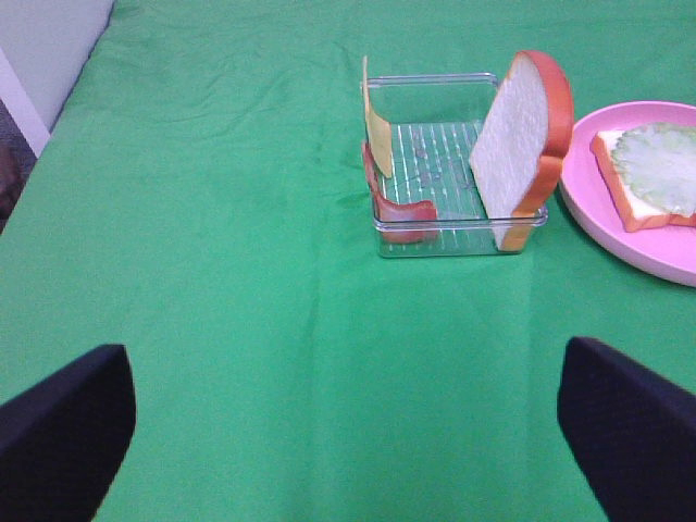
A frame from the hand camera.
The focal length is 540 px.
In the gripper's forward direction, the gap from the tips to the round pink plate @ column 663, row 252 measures 0.30 m.
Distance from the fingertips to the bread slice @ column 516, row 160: 0.33 m.
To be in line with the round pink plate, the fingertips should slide 0.26 m right.
